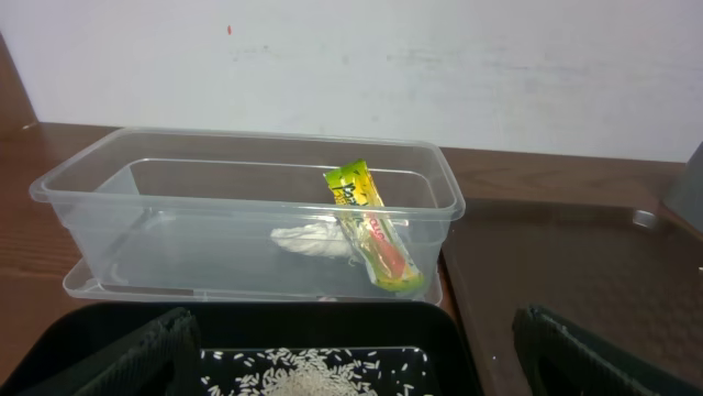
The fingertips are 168 millimetres off the table.
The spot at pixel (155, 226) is 78 millimetres above the table.
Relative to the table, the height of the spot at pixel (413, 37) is 169 millimetres.
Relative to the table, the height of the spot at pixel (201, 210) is 97 millimetres.
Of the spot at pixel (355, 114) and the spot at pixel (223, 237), the spot at pixel (223, 237) is higher.
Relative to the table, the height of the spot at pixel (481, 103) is 79 millimetres.
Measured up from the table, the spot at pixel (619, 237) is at 0 millimetres.
